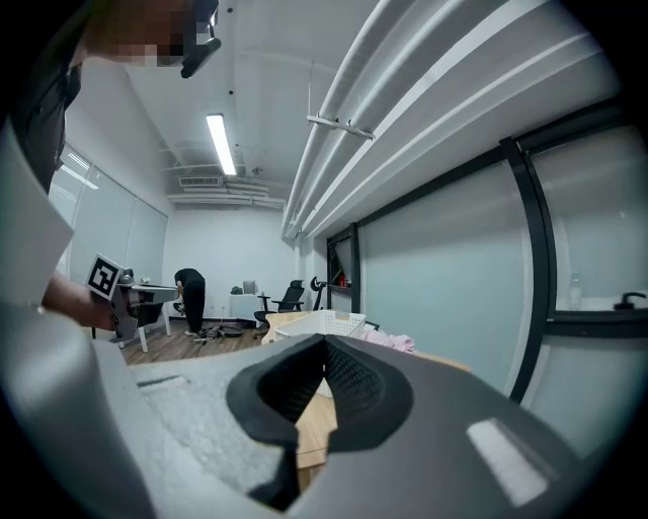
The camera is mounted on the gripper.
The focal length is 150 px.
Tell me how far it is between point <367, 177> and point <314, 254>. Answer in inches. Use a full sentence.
The distance from point <367, 177> to point <314, 254> is 69.2 inches.

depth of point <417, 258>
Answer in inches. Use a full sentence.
Looking through the camera, point <417, 258> is about 44.7 inches away.

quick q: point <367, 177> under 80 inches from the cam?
Yes.

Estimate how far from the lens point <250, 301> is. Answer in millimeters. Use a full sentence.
Point <250, 301> lies at roughly 2759 millimeters from the camera.

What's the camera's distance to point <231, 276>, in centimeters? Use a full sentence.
Point <231, 276> sits 325.0 centimeters from the camera.

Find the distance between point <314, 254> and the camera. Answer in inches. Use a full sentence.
Point <314, 254> is at a depth of 109.6 inches.

